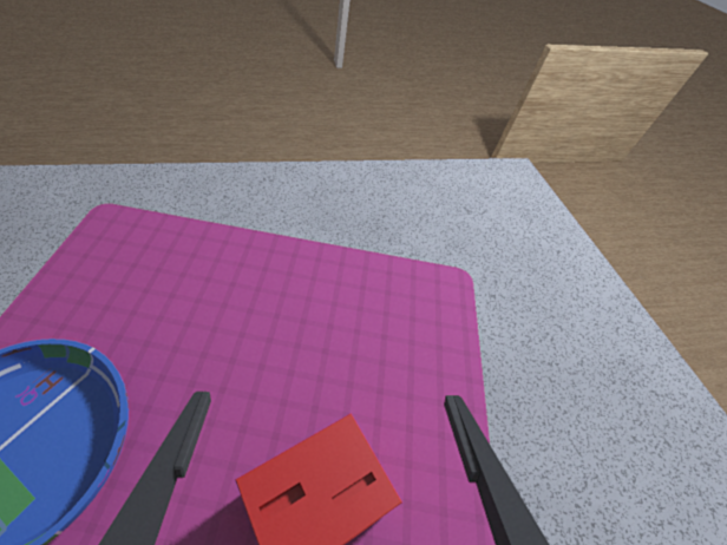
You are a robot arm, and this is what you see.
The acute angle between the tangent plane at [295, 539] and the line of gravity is 90 deg.
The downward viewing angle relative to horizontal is 51 deg.
